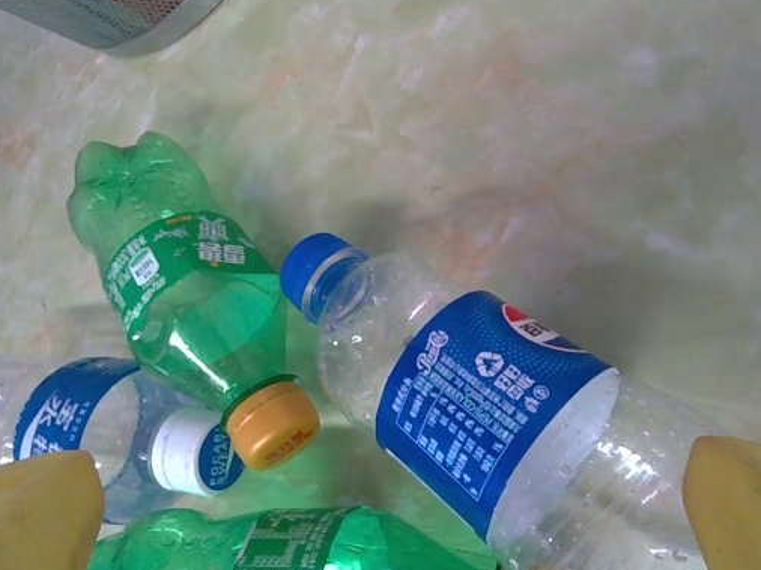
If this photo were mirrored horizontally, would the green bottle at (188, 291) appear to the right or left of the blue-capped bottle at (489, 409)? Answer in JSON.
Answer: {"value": "right"}
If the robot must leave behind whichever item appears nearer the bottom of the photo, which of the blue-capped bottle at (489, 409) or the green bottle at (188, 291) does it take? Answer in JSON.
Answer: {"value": "the green bottle"}
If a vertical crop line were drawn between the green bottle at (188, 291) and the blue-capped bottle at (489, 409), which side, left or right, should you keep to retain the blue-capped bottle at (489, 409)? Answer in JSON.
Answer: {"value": "right"}
